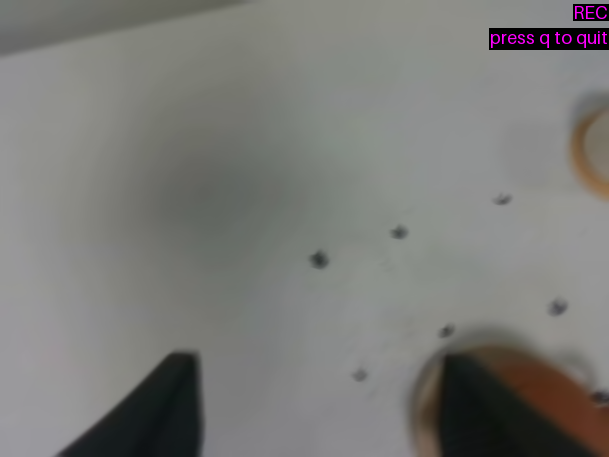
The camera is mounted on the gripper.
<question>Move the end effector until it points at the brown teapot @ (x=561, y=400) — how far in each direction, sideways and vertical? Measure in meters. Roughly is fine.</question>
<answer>right 0.14, down 0.14</answer>
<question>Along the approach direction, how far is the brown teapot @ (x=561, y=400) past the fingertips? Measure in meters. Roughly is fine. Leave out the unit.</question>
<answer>0.16</answer>
